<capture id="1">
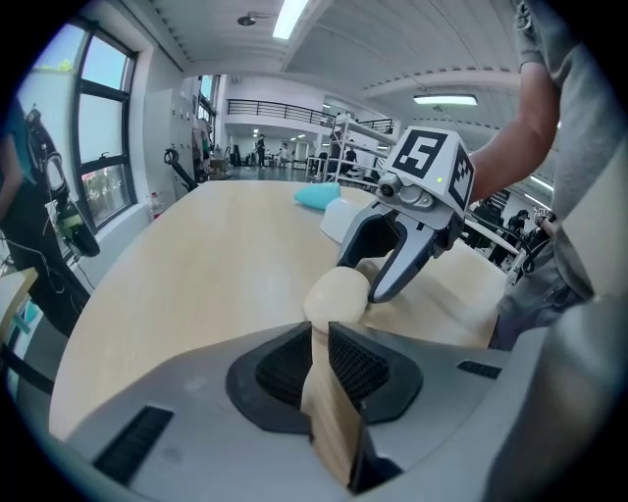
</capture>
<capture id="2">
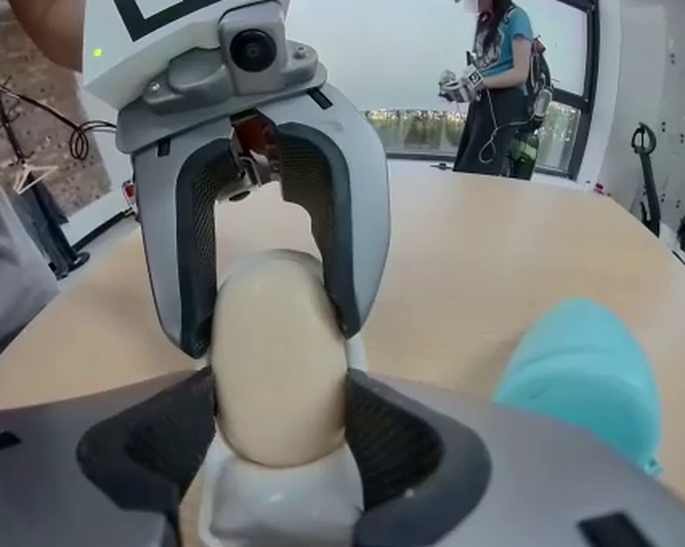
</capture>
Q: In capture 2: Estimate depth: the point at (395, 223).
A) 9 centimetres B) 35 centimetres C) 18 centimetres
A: B
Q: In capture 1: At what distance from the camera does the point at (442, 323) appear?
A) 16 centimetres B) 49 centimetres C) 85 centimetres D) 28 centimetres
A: A
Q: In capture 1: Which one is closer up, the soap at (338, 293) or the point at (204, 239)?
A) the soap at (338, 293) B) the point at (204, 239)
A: A
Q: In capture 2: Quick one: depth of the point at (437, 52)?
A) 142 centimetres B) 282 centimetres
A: A
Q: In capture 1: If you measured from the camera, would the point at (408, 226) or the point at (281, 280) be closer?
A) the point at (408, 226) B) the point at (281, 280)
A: A
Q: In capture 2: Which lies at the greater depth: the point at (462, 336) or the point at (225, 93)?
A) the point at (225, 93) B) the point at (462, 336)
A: B
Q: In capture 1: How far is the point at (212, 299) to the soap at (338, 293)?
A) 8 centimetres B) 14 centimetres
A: B
